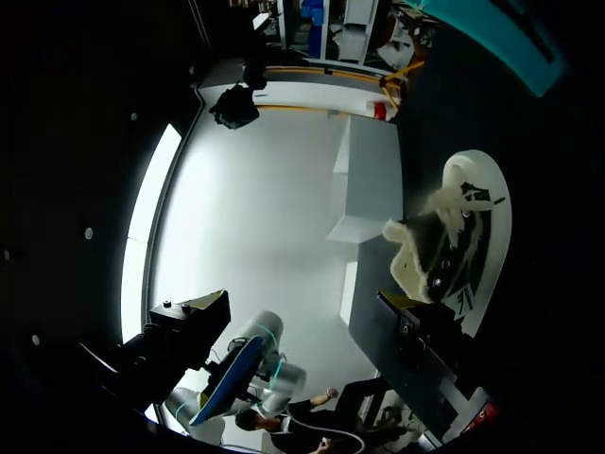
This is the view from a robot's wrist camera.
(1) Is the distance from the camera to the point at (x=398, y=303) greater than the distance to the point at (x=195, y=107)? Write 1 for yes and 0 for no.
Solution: 0
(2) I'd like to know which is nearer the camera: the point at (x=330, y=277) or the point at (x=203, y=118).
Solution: the point at (x=330, y=277)
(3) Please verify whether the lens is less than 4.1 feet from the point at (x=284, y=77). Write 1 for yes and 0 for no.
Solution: 0
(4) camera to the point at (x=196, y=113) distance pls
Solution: 6.6 feet
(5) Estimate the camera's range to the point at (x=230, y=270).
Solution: 5.3 feet
